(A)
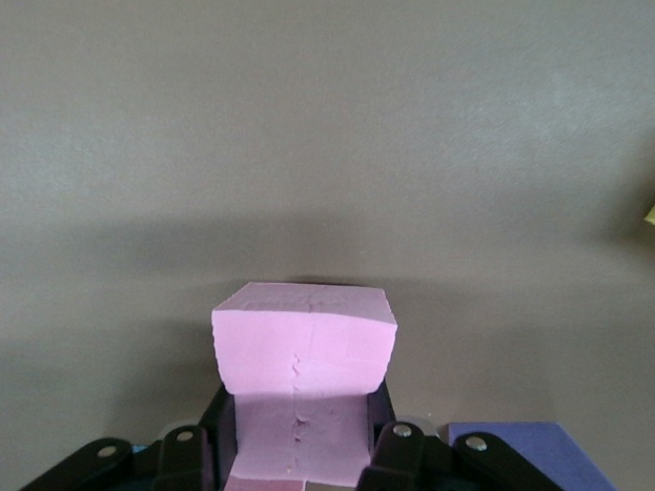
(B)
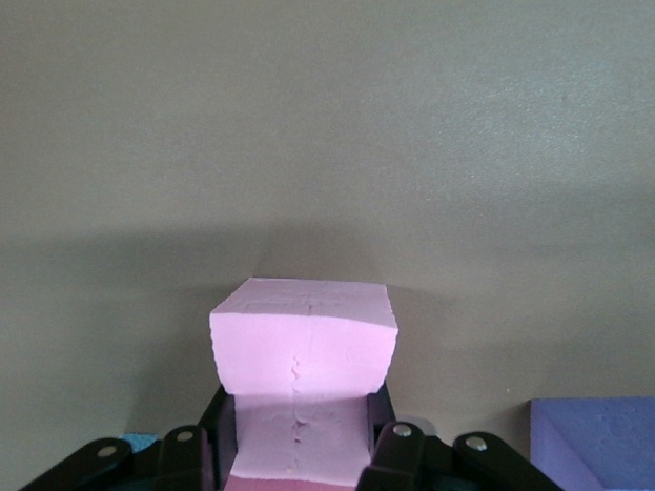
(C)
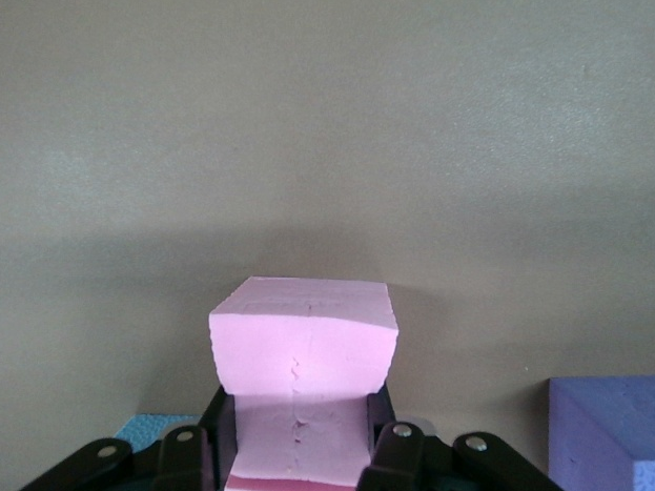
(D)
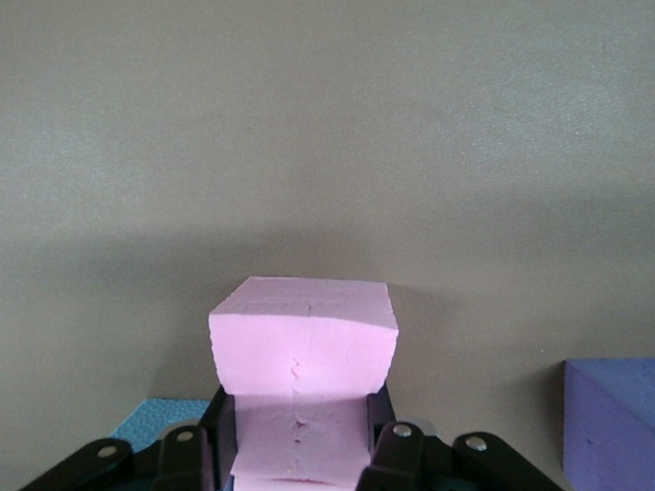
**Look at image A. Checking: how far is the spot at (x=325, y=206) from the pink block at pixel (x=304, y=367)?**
Straight line: 99 mm.

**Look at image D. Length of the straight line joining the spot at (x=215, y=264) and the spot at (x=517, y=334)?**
It's about 146 mm.

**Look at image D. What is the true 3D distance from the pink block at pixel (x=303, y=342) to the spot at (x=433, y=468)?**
~52 mm

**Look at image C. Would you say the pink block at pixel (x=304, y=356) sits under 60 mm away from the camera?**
No

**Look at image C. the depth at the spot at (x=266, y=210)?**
Roughly 187 mm from the viewpoint.

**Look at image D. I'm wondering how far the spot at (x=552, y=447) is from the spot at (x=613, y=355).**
About 53 mm.

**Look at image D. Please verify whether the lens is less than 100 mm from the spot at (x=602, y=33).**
No

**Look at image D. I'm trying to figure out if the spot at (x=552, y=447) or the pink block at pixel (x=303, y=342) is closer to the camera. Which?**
The pink block at pixel (x=303, y=342), it seems.

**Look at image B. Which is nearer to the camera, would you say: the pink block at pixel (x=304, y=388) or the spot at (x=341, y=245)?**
Going with the pink block at pixel (x=304, y=388).

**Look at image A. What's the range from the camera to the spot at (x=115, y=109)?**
The depth is 211 mm.

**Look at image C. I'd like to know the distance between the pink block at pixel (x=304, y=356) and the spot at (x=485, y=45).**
I get 148 mm.

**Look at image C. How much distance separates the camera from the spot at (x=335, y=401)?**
Close to 134 mm.

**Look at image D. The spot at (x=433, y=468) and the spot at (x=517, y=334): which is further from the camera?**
The spot at (x=517, y=334), by depth.

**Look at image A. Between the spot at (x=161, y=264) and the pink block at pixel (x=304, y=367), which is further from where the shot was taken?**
The spot at (x=161, y=264) is the farther one.

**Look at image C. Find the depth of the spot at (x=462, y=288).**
Close to 186 mm.

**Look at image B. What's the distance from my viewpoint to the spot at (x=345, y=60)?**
It's roughly 178 mm from the lens.

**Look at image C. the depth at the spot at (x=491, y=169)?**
179 mm, roughly.

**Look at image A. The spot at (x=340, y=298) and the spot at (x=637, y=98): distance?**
My estimate is 176 mm.

